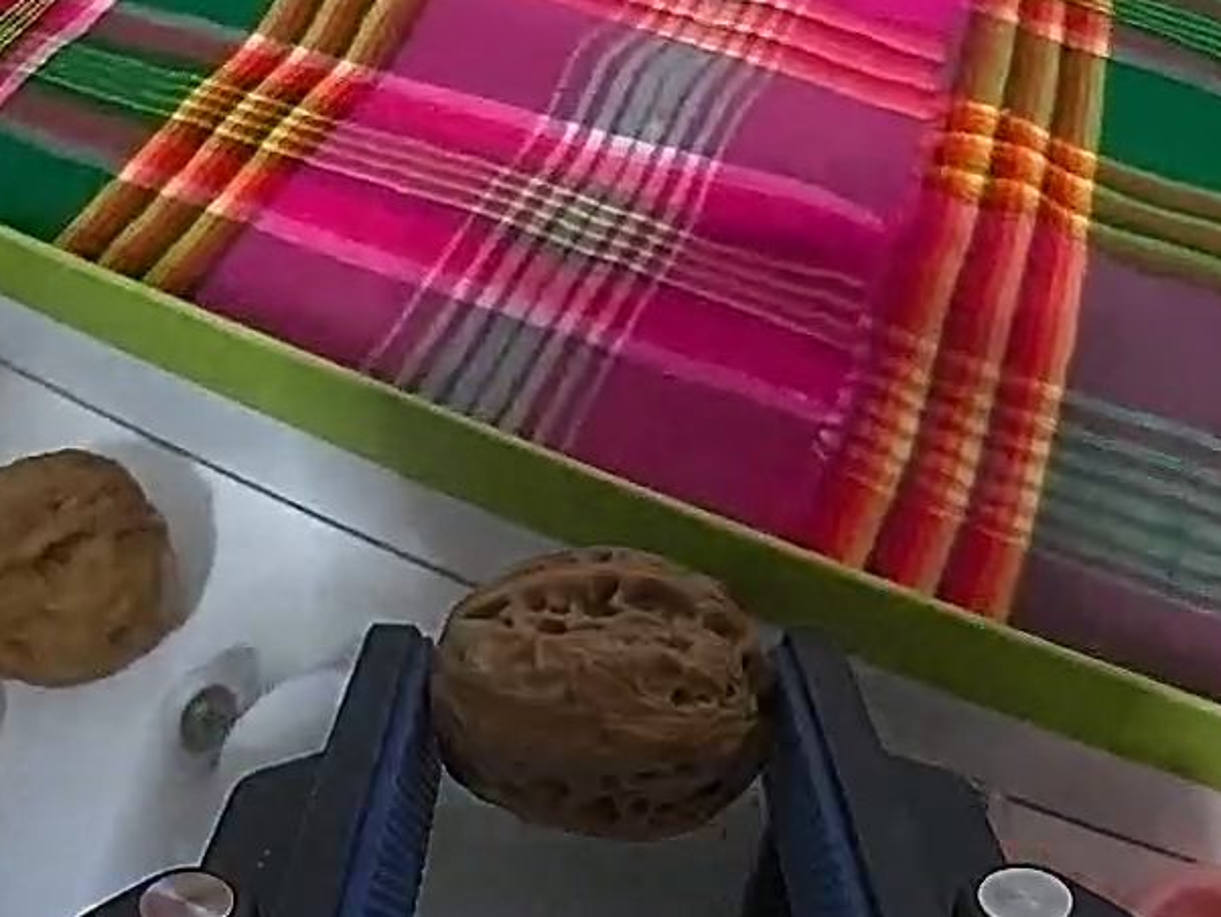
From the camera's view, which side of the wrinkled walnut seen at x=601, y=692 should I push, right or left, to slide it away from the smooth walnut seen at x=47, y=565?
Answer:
left
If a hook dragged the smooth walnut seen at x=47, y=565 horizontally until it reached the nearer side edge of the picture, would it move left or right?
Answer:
left
